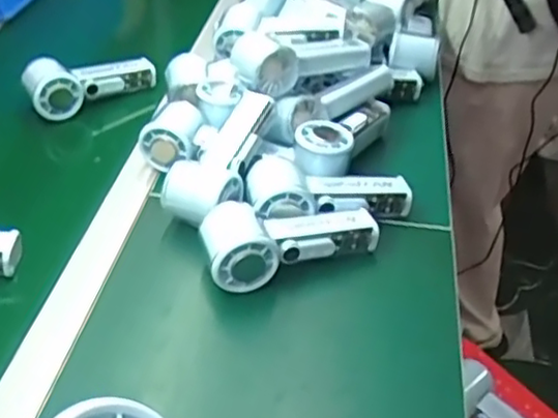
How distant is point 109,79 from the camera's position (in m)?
0.84

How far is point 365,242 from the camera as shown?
61.7 cm

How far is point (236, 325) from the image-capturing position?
21.63 inches

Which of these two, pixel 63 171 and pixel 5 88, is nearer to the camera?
pixel 63 171

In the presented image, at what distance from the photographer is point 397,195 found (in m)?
0.66

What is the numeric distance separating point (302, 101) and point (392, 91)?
0.14 metres

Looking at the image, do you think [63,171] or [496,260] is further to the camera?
[496,260]

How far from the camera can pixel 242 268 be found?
1.846 feet

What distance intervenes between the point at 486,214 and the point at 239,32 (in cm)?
67.1

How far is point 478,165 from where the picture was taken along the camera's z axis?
117.1cm

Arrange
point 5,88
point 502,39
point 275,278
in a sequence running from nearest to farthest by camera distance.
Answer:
point 275,278 → point 502,39 → point 5,88

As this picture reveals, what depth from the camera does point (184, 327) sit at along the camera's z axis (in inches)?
21.25

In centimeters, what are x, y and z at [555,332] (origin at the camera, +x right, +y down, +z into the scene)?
(64.2, 28.8, 160.0)

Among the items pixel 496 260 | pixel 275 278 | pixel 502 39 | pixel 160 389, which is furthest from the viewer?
pixel 496 260

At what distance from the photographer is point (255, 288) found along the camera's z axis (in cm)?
57.0

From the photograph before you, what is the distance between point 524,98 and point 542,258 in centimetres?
76.4

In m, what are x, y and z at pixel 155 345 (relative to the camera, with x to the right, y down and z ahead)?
(-0.094, 0.104, 0.521)

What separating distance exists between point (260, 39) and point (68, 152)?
288 mm

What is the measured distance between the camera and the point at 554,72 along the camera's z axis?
105.3 cm

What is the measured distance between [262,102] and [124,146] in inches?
10.41

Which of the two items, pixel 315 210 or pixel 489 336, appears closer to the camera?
pixel 315 210

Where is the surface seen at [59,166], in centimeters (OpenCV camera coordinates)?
(-27.5, -5.4, 84.9)

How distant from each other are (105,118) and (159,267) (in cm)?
32.9
